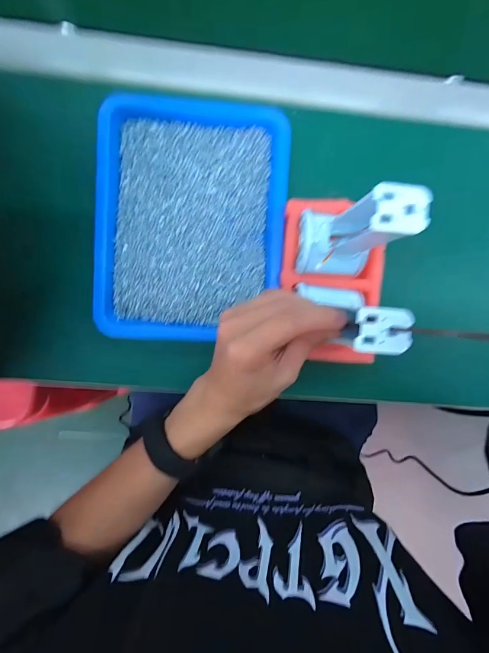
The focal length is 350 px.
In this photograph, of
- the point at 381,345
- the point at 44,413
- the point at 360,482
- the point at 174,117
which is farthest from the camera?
the point at 44,413

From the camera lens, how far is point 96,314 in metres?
0.325

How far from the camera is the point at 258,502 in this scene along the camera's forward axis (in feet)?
1.131

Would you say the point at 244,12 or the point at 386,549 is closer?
the point at 386,549

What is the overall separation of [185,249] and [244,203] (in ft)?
0.244

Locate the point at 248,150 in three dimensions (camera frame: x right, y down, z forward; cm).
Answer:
(0.4, -17.0, 33.8)

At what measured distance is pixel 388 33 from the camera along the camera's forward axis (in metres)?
0.752

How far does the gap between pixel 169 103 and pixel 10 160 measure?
18.9 centimetres

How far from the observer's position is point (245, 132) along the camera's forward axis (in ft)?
1.098

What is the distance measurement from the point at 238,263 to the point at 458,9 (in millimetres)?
744

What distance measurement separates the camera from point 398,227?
0.200 m

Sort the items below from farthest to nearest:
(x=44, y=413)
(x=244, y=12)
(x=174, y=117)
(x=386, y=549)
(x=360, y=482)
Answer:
(x=244, y=12) > (x=44, y=413) > (x=360, y=482) > (x=174, y=117) > (x=386, y=549)

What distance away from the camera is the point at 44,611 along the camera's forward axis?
0.742 feet

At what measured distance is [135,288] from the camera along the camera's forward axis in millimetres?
338

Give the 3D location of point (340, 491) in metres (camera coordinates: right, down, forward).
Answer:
(0.105, 0.182, 0.385)

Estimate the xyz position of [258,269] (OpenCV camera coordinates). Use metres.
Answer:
(0.014, -0.057, 0.349)

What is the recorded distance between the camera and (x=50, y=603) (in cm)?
23.2

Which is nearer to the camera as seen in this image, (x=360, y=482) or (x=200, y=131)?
(x=200, y=131)

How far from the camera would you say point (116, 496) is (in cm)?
30.5

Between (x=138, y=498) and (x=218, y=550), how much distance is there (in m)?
0.082

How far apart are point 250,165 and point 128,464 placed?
303mm

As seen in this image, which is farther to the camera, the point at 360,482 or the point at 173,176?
the point at 360,482

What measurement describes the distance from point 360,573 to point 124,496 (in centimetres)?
19.9
